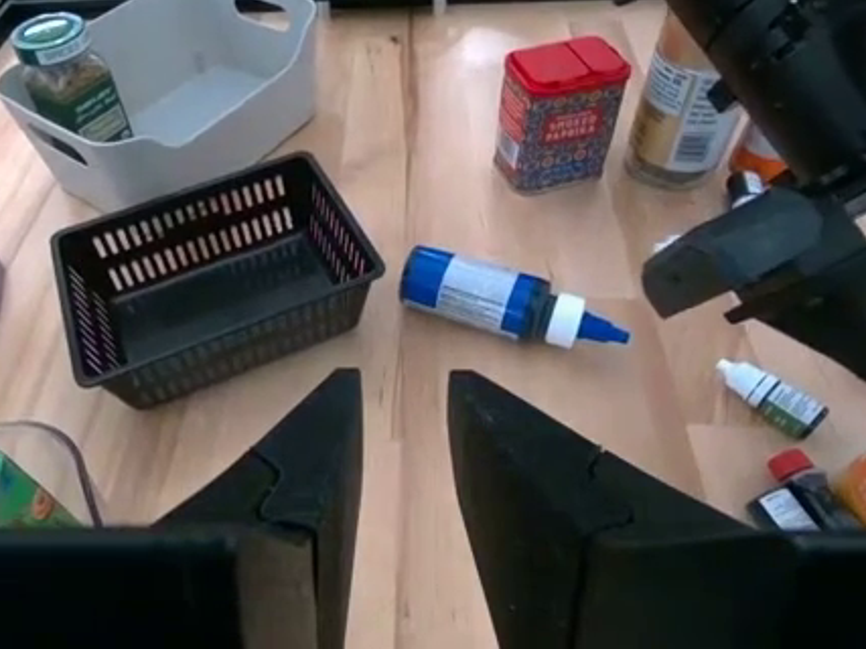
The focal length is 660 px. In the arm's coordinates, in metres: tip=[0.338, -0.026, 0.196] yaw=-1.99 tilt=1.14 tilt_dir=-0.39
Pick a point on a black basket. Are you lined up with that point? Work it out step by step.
Black basket: at (209, 295)
Spot straight below the gripper: below the image
Offset right in the image ≈ -0.106 m
Offset up in the image ≈ 0.215 m
Image right, in the arm's axes = (cos(yaw), sin(yaw)) = (cos(-1.99), sin(-1.99)) = (-0.407, -0.913)
Image up, in the arm's axes = (-sin(yaw), cos(yaw)) = (0.913, -0.407)
Move = offset right · image right + offset up · image up = -0.106 · (-0.407, -0.913) + 0.215 · (0.913, -0.407) = (0.239, 0.009) m
New position = tip + move = (0.338, -0.026) + (0.239, 0.009) = (0.577, -0.017) m
Distance to move = √(0.239² + 0.009²) = 0.239 m
Lined up (within 0.02 m)? 0.239 ≥ 0.02, so no
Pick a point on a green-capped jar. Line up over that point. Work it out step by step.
Green-capped jar: at (67, 76)
Spot straight below the gripper: below the image
Offset right in the image ≈ -0.193 m
Offset up in the image ≈ 0.323 m
Image right, in the arm's axes = (cos(yaw), sin(yaw)) = (cos(-1.99), sin(-1.99)) = (-0.407, -0.913)
Image up, in the arm's axes = (-sin(yaw), cos(yaw)) = (0.913, -0.407)
Move = offset right · image right + offset up · image up = -0.193 · (-0.407, -0.913) + 0.323 · (0.913, -0.407) = (0.373, 0.045) m
New position = tip + move = (0.338, -0.026) + (0.373, 0.045) = (0.711, 0.019) m
Distance to move = √(0.373² + 0.045²) = 0.376 m
Lined up before moving (within 0.02 m)? 0.376 ≥ 0.02, so no
